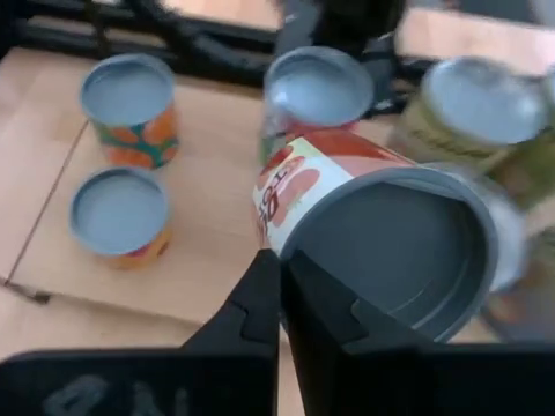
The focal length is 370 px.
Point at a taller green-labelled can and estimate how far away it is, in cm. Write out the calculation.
Location: (475, 113)
Edges: (420, 90), (512, 145)
Apparent size = √((512 − 420)² + (145 − 90)²) = 107 px
Actual size ≈ 6.0 cm
Depth = focal length × actual size / apparent size = 370 × 6.0 / 107 = 20.7 cm
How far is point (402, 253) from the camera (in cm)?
11.4
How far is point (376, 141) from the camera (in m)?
0.319
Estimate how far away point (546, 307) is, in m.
0.207
